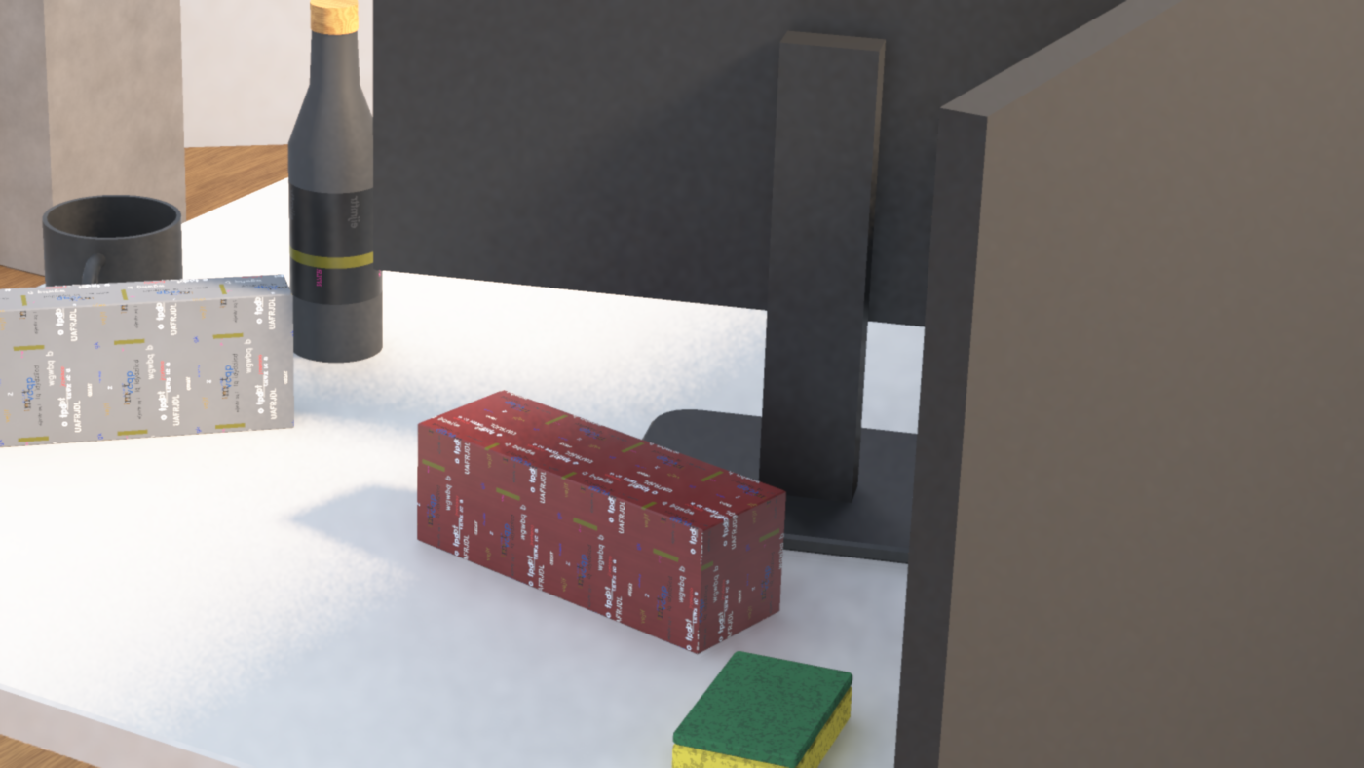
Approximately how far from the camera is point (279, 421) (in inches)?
73.11

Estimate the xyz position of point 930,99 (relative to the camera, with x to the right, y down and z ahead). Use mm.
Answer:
(138, -158, 1694)

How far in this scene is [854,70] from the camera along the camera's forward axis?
1.669 metres

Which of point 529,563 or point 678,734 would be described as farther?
point 529,563

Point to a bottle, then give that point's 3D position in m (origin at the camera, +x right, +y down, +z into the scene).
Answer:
(333, 200), at (-0.220, -0.116, 1.922)

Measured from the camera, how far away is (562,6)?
5.633 ft

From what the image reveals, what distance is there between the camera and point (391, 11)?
5.704ft

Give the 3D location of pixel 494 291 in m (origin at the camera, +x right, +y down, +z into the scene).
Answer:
(-0.129, -0.063, 2.095)

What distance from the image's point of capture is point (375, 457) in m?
1.825

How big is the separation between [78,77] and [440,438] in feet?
8.819

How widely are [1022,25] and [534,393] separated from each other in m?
0.432

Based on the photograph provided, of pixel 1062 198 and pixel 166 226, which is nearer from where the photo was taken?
pixel 1062 198

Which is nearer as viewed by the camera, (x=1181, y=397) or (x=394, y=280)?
(x=1181, y=397)

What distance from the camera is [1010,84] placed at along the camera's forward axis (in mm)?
1201

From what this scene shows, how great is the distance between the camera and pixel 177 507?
1749 mm

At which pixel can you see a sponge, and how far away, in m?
(765, 715), 1.485 m

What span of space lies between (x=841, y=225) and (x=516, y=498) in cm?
23.8

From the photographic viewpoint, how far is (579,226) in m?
1.763

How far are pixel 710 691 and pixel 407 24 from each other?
1.507 ft
